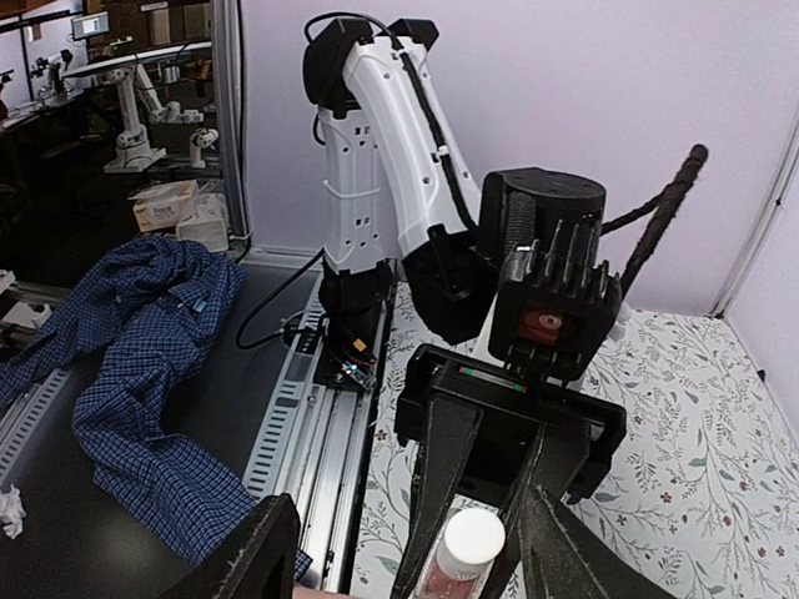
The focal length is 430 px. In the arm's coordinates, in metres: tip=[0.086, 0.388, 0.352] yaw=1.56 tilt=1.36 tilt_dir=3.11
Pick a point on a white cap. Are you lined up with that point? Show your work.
White cap: at (472, 542)
Spot straight below the gripper: (395, 568)
Error right in the picture ≈ 0.016 m
Error up in the picture ≈ -0.006 m, ignoring height (the point only appears above the landing spot because of the viewpoint)
Picture right, in the arm's axes = (cos(yaw), sin(yaw)) = (cos(1.56), sin(1.56)) = (0.011, 1.000)
Picture up, in the arm's axes = (-sin(yaw), cos(yaw)) = (-1.000, 0.011)
Move = error right * picture right + error up * picture up = 0.016 * (0.011, 1.000) + (-0.006) * (-1.000, 0.011) = (0.006, 0.016) m
New position = tip + move = (0.086, 0.388) + (0.006, 0.016) = (0.092, 0.404) m
Distance to move = sqrt(0.006^2 + 0.016^2) = 0.017 m
Lined up (within 0.02 m)? 0.017 < 0.02, so yes
